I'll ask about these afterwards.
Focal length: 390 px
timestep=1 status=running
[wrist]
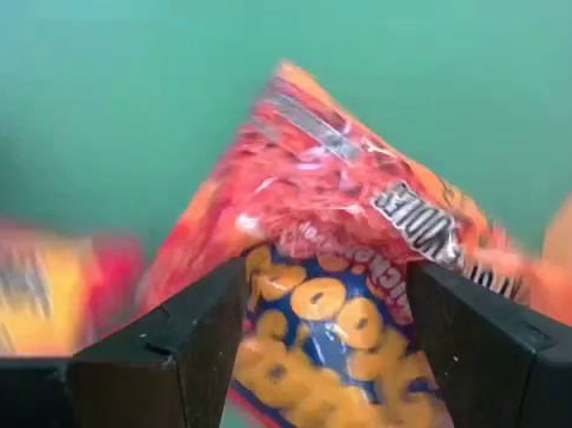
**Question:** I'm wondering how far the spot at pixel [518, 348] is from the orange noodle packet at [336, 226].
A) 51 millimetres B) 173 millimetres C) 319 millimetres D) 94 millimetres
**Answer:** A)

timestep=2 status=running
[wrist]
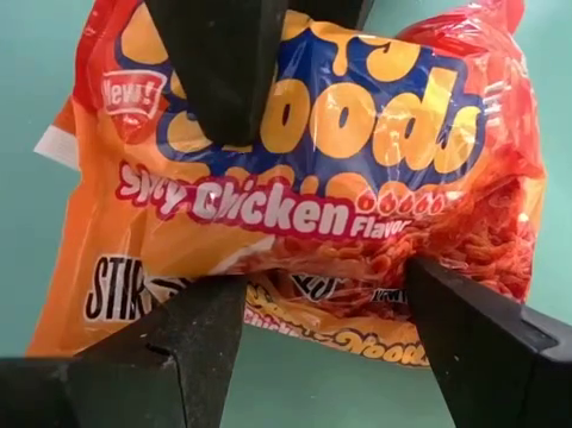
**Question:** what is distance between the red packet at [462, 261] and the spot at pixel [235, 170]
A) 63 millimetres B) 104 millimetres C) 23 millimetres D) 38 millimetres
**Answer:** A)

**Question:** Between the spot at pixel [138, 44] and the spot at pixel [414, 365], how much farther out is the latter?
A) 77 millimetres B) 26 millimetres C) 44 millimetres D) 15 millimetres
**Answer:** B)

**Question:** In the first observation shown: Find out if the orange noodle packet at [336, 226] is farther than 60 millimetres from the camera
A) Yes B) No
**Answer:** A)

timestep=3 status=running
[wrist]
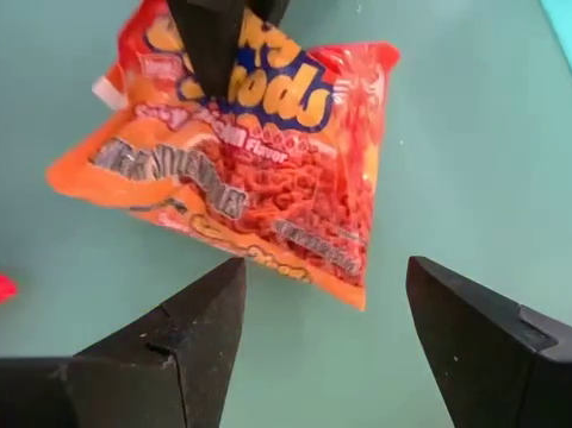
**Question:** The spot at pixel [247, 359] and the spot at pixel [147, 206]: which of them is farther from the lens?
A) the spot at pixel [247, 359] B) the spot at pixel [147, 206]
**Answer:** A)

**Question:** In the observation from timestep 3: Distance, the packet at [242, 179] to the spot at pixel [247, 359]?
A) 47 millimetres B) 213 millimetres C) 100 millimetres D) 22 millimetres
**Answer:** C)

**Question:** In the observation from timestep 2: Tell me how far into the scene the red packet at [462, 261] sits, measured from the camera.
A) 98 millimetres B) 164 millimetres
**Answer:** A)

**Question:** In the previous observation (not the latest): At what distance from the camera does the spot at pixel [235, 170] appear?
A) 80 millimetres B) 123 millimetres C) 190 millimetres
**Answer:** A)

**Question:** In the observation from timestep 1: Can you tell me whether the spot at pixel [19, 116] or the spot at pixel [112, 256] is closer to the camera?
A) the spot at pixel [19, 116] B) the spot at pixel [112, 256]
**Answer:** B)

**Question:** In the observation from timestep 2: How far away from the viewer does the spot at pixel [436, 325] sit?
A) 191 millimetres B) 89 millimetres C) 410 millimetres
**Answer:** B)

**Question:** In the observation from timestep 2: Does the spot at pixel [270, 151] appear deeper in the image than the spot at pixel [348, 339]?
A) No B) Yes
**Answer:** A)

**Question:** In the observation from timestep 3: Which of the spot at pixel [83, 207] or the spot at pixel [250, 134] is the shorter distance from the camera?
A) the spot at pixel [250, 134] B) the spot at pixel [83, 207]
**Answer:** A)

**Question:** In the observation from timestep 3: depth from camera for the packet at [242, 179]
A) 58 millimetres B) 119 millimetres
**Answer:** B)

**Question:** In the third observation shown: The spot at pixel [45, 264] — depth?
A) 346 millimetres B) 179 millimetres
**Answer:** B)

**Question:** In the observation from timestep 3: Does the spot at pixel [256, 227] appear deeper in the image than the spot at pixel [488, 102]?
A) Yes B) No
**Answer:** B)

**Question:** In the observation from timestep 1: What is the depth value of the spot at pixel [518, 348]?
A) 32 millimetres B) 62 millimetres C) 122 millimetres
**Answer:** B)

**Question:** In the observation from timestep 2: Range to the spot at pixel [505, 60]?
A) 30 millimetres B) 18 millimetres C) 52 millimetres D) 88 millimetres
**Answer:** D)

